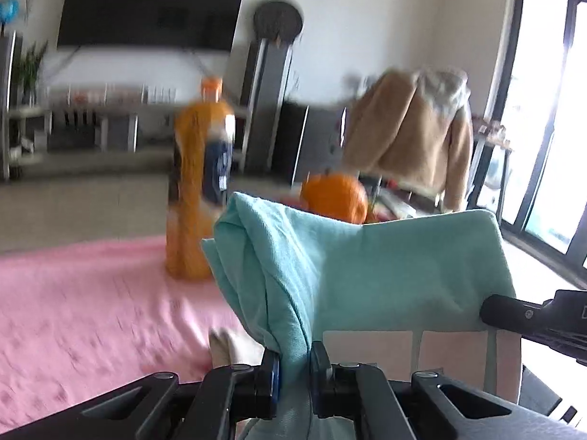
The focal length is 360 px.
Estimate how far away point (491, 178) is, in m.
2.589
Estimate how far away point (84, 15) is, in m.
1.449
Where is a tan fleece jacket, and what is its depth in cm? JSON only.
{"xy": [415, 131], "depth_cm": 144.0}
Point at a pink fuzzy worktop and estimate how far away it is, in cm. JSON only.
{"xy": [33, 321], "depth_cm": 34.5}
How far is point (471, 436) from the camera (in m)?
0.060
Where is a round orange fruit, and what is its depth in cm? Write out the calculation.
Location: (334, 197)
Edges: (301, 187), (368, 203)
Size in the image = √((368 - 301)² + (203 - 187)²) = 69 px
Physical size ≈ 10.5 cm
Depth = focal length · physical size / size in the image = 360 · 10.5 / 69 = 54.8 cm
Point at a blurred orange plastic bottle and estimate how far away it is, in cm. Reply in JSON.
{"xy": [195, 188], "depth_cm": 42.7}
